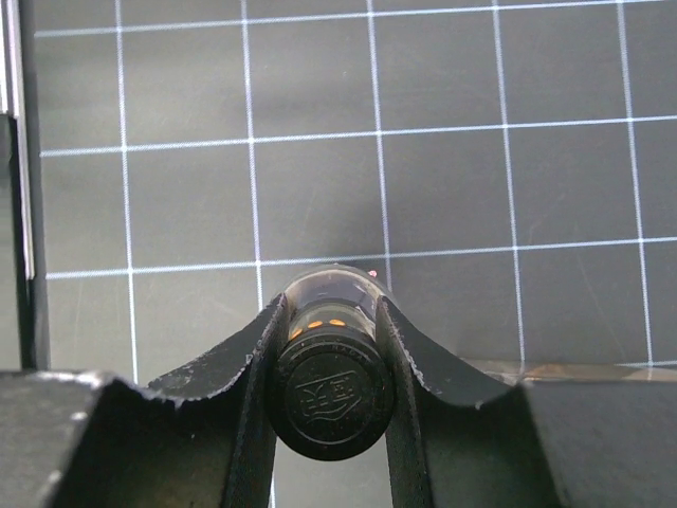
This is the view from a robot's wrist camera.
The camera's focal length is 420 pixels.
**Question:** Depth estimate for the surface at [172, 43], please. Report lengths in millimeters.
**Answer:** 351 mm

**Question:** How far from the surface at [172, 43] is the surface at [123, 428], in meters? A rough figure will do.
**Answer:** 0.39 m

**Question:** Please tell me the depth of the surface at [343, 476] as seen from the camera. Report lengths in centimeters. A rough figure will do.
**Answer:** 34 cm

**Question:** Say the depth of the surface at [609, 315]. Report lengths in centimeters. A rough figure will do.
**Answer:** 35 cm

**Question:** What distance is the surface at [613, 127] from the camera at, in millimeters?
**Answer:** 349 mm

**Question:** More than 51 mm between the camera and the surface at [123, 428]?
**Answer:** no

